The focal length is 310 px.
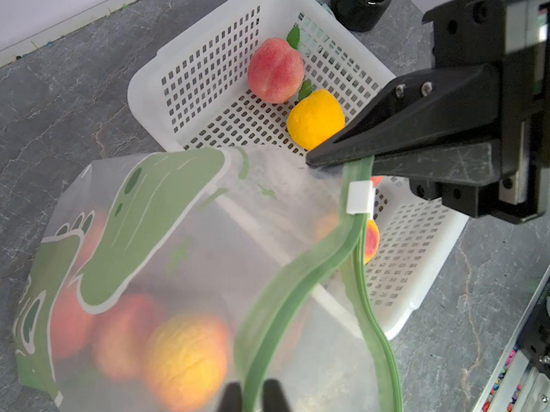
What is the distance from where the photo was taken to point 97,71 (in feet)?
1.303

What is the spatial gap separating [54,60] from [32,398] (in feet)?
1.228

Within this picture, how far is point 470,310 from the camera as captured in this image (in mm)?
461

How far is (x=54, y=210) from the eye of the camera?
1.070 ft

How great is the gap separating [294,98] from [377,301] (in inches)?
11.15

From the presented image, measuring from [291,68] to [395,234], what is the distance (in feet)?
0.778

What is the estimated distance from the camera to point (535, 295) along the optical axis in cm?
50.9

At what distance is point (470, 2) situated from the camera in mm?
131

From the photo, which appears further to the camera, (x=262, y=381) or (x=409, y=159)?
(x=409, y=159)

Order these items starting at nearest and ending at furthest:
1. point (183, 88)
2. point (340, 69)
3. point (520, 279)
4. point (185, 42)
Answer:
point (185, 42), point (183, 88), point (340, 69), point (520, 279)

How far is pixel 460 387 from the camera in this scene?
0.420 metres

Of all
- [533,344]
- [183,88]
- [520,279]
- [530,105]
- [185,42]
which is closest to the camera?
[530,105]

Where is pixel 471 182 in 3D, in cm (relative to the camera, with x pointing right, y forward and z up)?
(8.8, 15.0, 0.9)

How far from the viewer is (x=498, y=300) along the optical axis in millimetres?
483

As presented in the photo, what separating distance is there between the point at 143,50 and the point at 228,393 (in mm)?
462

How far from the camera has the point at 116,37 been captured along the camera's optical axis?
421mm

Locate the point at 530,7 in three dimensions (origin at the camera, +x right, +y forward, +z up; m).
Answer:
(0.092, 0.126, 0.068)

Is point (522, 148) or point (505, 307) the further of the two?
point (505, 307)

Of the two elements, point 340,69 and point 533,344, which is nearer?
point 340,69

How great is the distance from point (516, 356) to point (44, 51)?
757 millimetres

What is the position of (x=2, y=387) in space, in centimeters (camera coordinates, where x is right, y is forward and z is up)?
(-26.6, 26.8, -16.6)

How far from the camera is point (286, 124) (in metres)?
0.451

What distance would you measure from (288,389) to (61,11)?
1.712 feet
